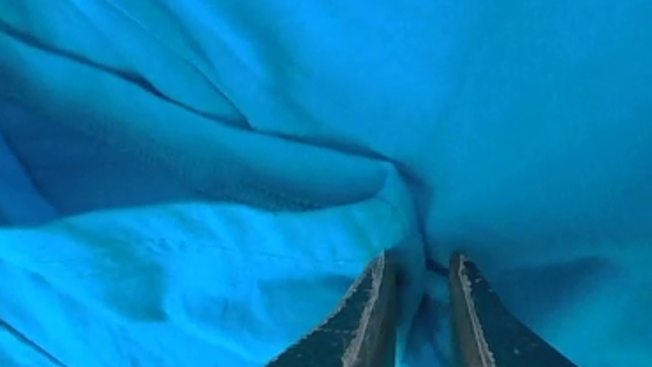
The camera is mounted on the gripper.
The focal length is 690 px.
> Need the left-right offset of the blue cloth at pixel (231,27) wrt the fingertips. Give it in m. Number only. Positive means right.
-0.043
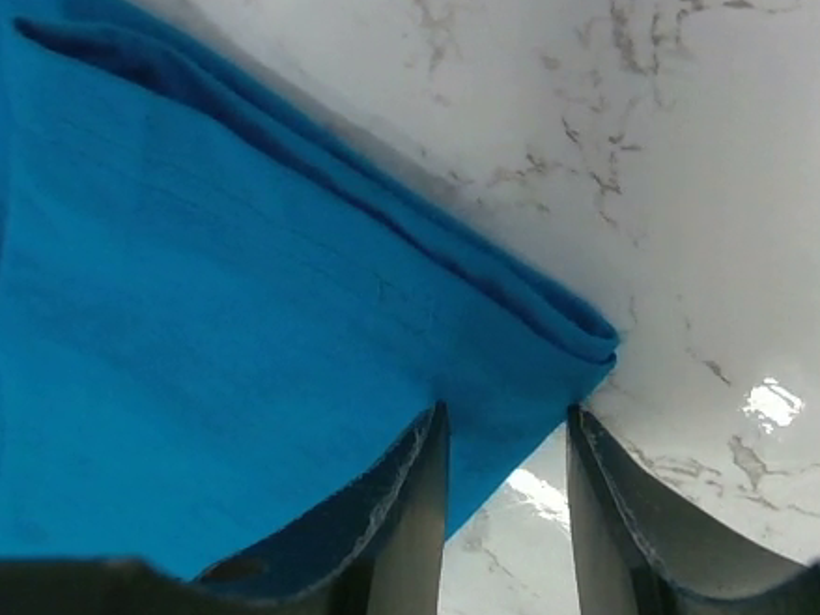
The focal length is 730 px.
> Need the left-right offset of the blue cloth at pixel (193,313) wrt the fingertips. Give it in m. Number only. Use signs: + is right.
-0.068
